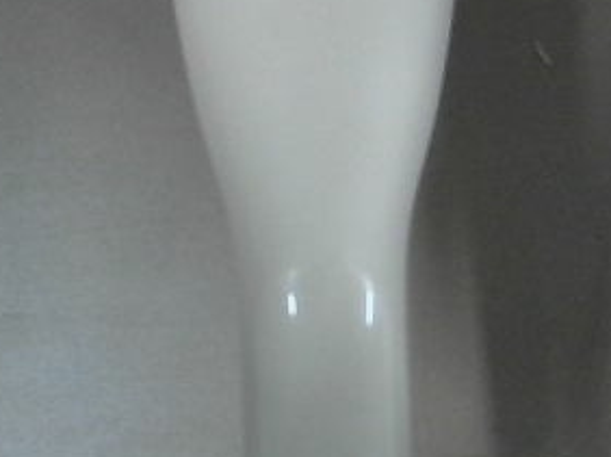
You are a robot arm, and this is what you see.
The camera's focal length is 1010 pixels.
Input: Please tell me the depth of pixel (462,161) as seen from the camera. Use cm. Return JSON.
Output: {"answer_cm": 21}
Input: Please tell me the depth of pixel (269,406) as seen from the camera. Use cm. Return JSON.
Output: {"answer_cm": 13}
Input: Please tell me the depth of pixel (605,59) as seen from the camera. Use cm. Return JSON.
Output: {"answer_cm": 20}
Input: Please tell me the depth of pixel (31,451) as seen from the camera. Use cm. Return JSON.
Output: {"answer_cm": 23}
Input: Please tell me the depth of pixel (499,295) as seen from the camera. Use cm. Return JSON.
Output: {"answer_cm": 21}
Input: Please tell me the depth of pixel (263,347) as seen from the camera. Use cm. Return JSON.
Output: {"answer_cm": 13}
